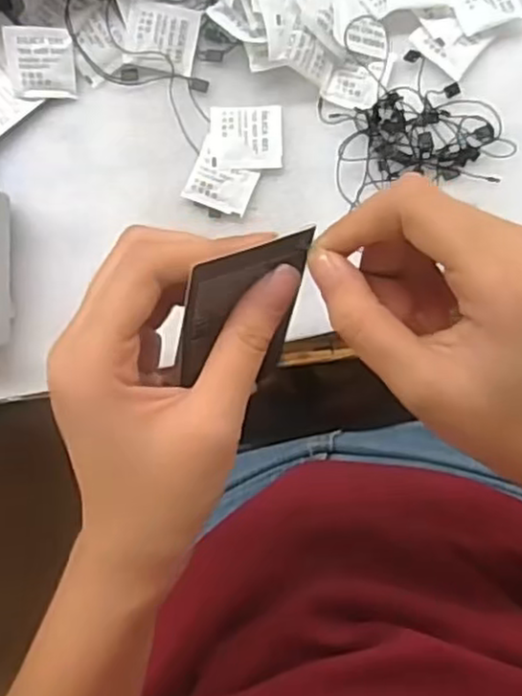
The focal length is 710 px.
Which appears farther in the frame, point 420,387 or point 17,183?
point 17,183

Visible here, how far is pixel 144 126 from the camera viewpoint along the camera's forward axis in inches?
17.12

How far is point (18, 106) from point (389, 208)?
308 mm

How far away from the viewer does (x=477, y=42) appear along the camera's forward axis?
0.410 m

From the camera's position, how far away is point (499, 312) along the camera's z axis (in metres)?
0.205

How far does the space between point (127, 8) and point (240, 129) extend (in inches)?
3.89

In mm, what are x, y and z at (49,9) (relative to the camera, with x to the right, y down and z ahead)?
(-128, -208, 430)

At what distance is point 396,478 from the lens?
41.8cm

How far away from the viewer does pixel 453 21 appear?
1.337ft

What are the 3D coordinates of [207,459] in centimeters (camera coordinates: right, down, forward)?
(-1.7, 3.6, 24.4)

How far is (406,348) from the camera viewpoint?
226 mm

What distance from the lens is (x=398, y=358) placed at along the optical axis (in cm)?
22.6

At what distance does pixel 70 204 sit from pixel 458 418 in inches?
11.76

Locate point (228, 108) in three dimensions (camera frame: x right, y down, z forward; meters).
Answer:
(-0.019, -0.146, 0.424)

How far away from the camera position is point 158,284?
0.763 feet

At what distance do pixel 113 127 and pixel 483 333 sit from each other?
305 mm

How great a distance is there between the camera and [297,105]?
42.4 centimetres

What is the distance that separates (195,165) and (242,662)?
0.268 m

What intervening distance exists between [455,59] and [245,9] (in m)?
0.129
